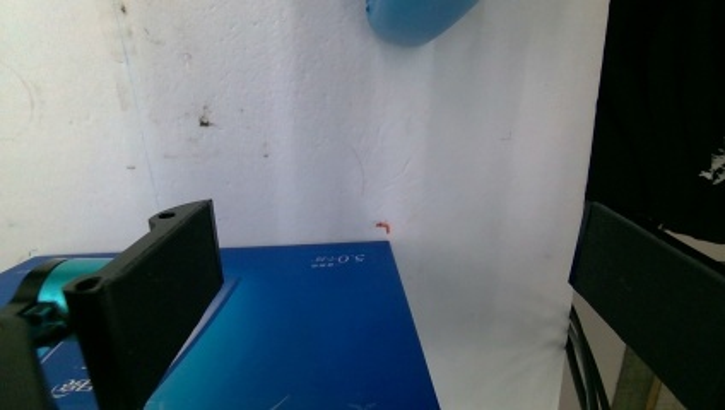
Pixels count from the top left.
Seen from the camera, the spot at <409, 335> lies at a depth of 158 millimetres.
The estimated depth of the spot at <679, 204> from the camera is 341 millimetres.
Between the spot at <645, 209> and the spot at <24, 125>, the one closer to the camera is the spot at <24, 125>.
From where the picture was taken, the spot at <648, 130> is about 320 millimetres away.
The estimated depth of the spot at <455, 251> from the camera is 268 millimetres.
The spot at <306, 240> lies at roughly 259 millimetres from the camera.
